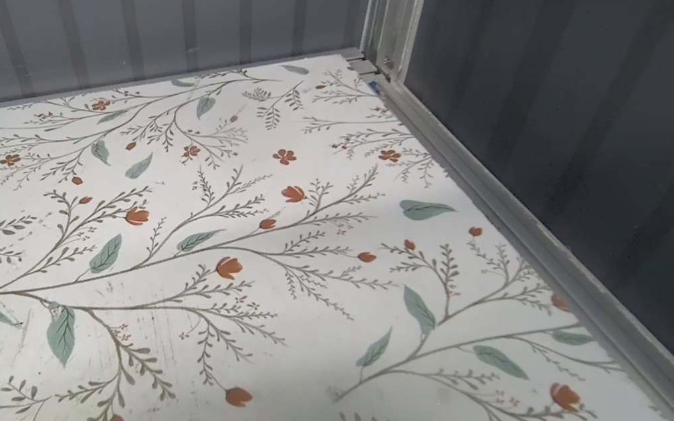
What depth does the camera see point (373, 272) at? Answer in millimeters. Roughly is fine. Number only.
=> 272
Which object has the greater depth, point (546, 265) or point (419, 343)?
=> point (546, 265)
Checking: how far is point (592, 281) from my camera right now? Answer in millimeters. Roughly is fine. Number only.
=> 349
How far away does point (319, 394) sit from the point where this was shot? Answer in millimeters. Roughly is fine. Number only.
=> 214
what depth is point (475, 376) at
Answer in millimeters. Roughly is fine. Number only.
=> 237
